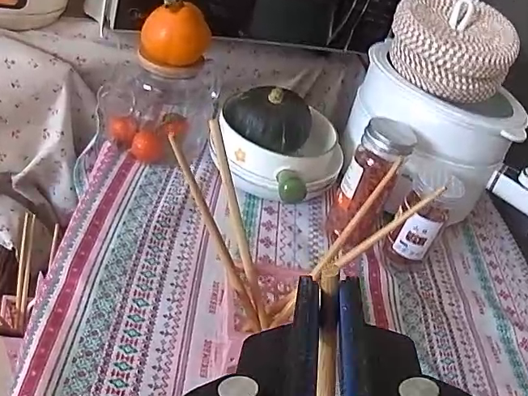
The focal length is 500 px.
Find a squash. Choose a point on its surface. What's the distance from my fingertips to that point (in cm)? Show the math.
Where the fingertips would meet: pixel (330, 300), depth ≈ 13.1 cm
Squash: pixel (271, 118), depth ≈ 61.0 cm
Forward = object depth - fingertip depth = 61.0 - 13.1 = 47.9 cm
Right of the fingertips ≈ -7.3 cm
Down from the fingertips ≈ -9.8 cm
Distance = √(forward² + right² + down²) = √(47.9² + (-7.3)² + (-9.8)²) = 49.4 cm
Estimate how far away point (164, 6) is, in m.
0.54
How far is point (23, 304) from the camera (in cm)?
60.0
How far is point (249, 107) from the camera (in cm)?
61.5
